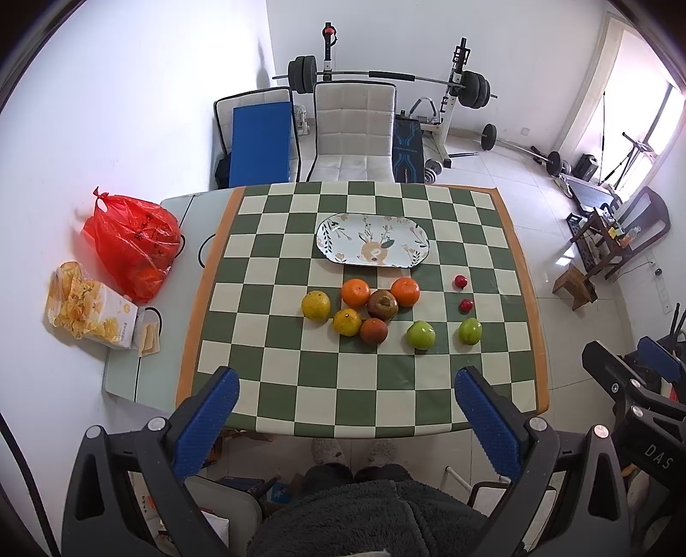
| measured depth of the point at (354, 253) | 626 millimeters |
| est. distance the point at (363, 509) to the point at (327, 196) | 736 millimeters |
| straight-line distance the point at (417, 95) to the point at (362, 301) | 2237 millimeters |
